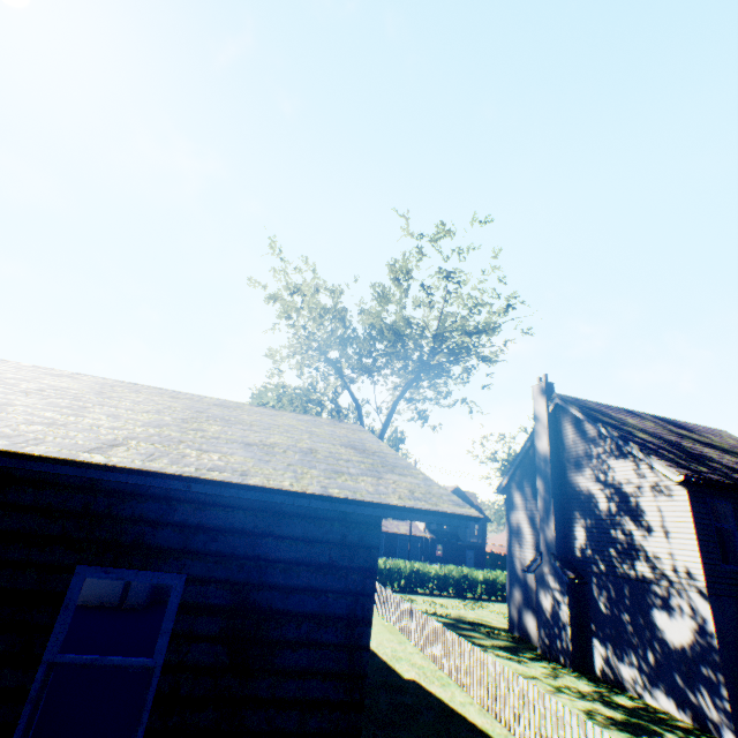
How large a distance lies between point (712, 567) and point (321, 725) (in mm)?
13762

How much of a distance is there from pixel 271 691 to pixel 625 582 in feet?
49.2

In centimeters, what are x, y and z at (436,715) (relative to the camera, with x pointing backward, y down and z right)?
(-938, 881, 172)

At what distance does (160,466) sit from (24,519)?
194cm

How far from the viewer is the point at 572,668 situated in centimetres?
1427

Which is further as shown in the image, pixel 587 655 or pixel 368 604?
pixel 587 655

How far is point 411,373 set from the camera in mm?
26734

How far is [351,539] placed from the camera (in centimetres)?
443

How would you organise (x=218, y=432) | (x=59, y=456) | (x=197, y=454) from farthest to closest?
(x=218, y=432) → (x=197, y=454) → (x=59, y=456)

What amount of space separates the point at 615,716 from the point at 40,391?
16256 mm

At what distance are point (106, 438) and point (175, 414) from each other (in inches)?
89.5

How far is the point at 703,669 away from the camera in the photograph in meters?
10.8

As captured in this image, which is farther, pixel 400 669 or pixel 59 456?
pixel 400 669

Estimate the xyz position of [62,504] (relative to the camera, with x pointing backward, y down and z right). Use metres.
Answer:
(-3.84, 1.41, -3.19)

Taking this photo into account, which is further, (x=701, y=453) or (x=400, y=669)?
(x=701, y=453)

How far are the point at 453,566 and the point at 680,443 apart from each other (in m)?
19.1

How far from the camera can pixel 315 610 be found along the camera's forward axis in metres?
4.09

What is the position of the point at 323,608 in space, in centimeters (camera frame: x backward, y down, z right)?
(-411, 267, -51)

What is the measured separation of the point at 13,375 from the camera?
6574 millimetres

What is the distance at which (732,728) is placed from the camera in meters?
9.91

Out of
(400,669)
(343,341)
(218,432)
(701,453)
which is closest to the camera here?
(218,432)

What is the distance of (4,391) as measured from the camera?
4.97 meters

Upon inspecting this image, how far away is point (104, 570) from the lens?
12.2 ft
